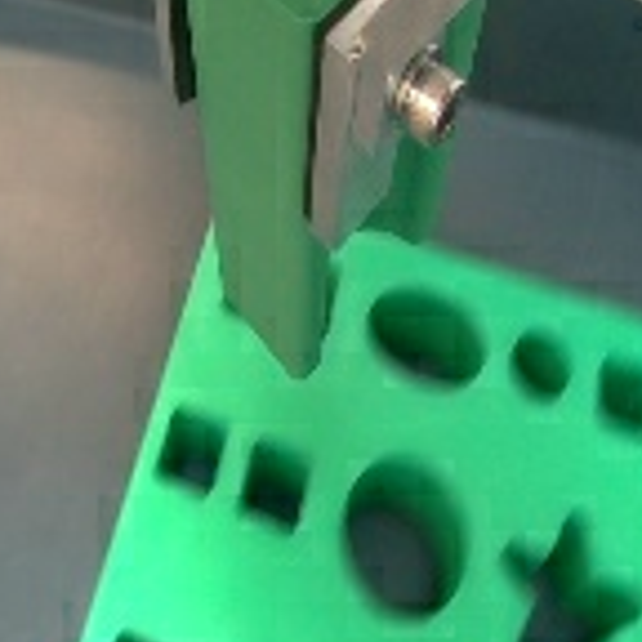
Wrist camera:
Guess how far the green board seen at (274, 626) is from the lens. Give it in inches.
11.4 inches.
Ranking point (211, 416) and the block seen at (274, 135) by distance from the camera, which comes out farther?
Farther: point (211, 416)
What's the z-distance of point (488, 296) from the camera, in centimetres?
About 34.9 centimetres from the camera.
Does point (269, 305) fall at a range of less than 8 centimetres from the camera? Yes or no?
No.
